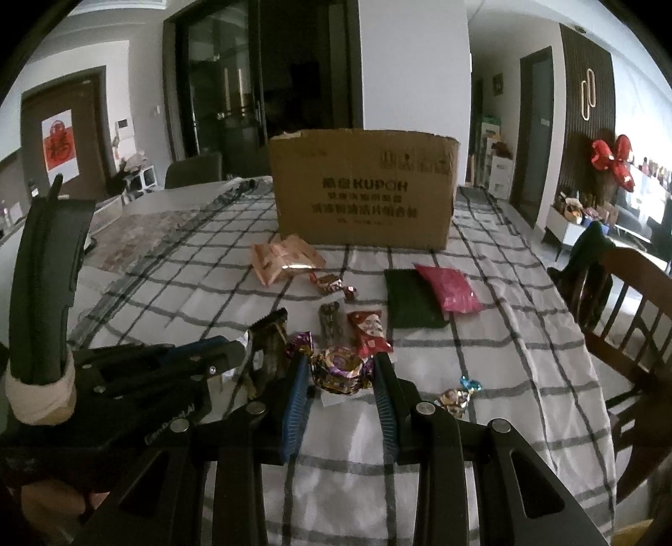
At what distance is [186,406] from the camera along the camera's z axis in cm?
8.3

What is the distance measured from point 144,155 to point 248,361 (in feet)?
8.154

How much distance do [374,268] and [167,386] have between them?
0.253 m

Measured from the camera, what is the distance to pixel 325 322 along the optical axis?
215mm

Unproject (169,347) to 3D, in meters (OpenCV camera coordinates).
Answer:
(-0.114, 0.039, 0.144)

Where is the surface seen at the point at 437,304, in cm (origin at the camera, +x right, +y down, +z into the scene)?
(9.1, 1.4, 23.2)

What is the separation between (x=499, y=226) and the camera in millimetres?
402

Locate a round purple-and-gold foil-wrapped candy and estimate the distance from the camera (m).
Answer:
(338, 370), 0.108 m

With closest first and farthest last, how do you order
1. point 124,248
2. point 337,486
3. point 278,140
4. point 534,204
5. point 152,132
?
point 337,486 → point 278,140 → point 124,248 → point 152,132 → point 534,204

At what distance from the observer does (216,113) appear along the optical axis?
142.2 cm

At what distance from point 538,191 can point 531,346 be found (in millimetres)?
2927

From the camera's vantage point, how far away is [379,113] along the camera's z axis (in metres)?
1.157

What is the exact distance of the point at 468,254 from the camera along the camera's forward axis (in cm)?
32.3

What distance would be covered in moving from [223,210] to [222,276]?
29.7 cm

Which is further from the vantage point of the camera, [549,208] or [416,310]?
[549,208]

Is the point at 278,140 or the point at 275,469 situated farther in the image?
the point at 278,140

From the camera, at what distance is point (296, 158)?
278 millimetres

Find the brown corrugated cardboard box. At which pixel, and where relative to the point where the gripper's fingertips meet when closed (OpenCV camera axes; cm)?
(364, 189), offset (2.8, -15.5, 16.3)

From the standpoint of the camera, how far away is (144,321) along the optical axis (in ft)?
0.788
